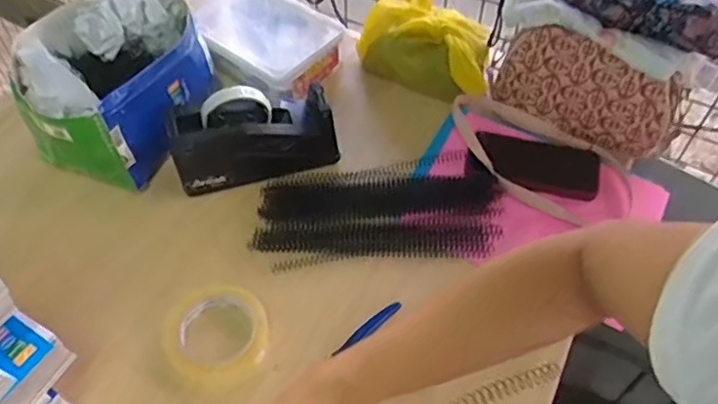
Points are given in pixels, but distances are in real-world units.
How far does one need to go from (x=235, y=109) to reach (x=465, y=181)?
303 millimetres

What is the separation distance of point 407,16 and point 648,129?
356 millimetres

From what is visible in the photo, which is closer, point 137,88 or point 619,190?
point 137,88

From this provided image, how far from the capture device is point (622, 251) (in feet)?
1.275

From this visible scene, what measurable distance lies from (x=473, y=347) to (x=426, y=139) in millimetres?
541

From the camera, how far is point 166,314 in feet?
2.225

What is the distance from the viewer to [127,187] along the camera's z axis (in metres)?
0.775

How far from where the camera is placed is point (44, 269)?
2.248 ft

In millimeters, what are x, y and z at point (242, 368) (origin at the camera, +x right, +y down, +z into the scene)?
(-121, 173, 635)

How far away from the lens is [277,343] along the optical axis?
0.652 meters

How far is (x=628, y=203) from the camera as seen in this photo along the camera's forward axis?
31.72 inches

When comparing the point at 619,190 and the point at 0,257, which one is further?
the point at 619,190

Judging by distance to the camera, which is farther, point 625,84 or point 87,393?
point 625,84

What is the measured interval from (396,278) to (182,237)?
0.257 m

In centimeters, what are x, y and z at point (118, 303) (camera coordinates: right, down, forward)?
(-26.4, 11.2, 67.3)

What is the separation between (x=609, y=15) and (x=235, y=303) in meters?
0.559

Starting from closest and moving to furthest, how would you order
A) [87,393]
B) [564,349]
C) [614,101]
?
[564,349] < [87,393] < [614,101]

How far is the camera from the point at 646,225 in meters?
0.388

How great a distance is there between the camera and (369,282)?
27.84 inches

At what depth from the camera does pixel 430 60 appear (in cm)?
83.3

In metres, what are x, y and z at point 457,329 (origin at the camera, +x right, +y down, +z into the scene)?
(0.070, 0.091, 0.436)

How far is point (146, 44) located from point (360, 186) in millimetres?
347

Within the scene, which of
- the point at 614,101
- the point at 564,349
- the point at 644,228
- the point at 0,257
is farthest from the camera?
the point at 614,101
